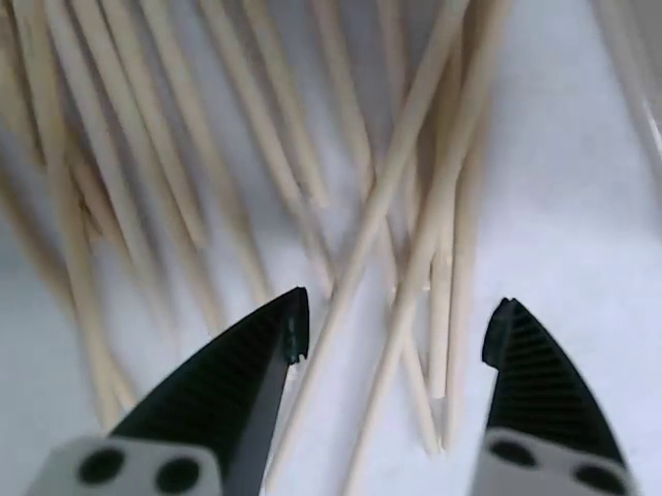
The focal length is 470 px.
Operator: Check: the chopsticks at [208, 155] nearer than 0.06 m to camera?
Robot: Nope.
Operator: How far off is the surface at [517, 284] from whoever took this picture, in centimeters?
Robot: 13.9 cm.
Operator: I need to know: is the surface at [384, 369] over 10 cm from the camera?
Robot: Yep.
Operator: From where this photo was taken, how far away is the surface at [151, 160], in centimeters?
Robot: 12.4 cm.
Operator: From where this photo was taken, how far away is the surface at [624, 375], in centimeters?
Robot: 15.2 cm.
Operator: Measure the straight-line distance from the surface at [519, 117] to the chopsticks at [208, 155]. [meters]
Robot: 0.082 m.
